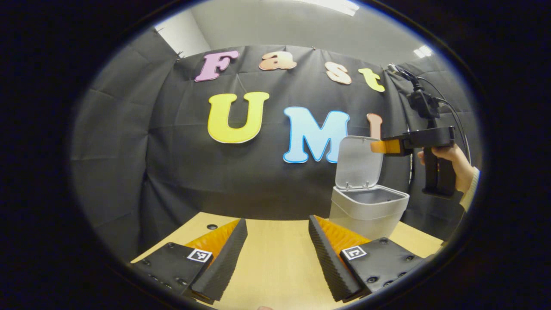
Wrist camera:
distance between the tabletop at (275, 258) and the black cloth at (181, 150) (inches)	31.3
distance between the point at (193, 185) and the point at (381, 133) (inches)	53.0
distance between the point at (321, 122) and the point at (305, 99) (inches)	7.4
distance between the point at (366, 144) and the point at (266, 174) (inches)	19.6
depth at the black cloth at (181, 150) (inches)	26.9
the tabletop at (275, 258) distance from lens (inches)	14.7
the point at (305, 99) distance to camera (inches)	30.1
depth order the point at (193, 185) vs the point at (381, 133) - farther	point at (381, 133)
